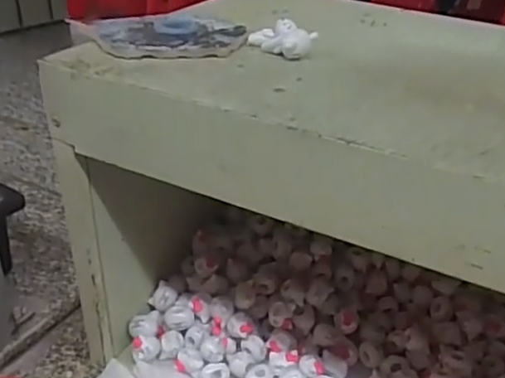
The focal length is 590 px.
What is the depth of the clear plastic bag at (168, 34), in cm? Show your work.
Endpoints: (72, 36), (247, 36)
True size: about 12.3 cm
Apparent size = 247 - 72 = 175 px
Distance from the camera = focal length * true size / apparent size = 590 * 12.3 / 175 = 41.5 cm
